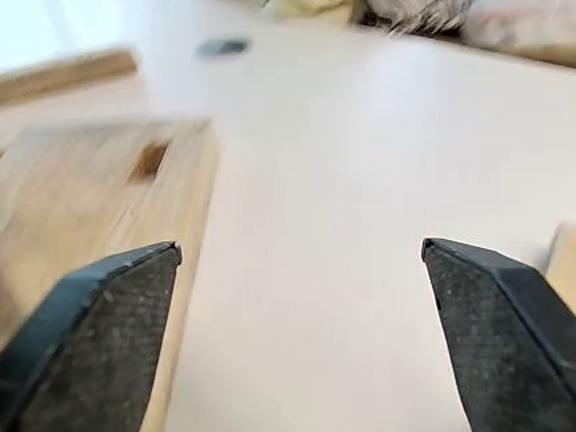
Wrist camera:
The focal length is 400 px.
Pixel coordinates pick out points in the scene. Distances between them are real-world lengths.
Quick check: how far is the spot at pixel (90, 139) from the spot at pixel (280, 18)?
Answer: about 347 millimetres
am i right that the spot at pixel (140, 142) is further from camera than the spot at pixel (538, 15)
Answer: no
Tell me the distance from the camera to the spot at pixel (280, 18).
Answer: about 518 millimetres
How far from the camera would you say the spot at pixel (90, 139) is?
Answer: about 256 millimetres
